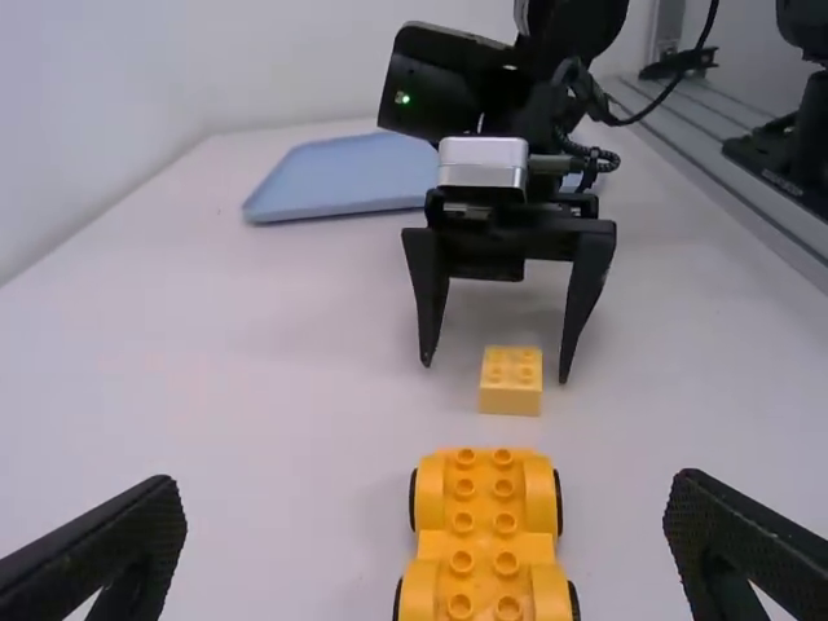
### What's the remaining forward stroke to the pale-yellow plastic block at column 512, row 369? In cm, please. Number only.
16.0

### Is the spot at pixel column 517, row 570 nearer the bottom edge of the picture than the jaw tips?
yes

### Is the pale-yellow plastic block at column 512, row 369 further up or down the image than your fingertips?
up

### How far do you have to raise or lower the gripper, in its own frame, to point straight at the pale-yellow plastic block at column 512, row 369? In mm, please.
72 down

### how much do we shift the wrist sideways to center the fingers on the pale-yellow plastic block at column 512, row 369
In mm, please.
46 right

